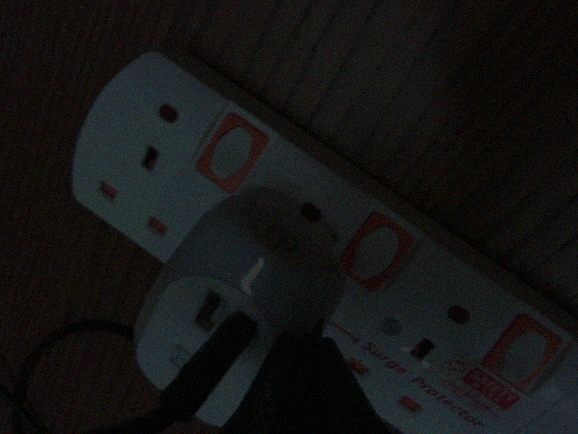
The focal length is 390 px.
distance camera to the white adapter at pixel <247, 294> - 93 millimeters
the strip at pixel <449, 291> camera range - 114 millimeters
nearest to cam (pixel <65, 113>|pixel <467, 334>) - pixel <467, 334>
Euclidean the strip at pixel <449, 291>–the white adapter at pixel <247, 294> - 62 millimeters
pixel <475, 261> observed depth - 118 millimeters
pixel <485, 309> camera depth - 113 millimeters
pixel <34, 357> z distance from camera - 241 millimeters
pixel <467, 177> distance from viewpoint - 122 millimeters
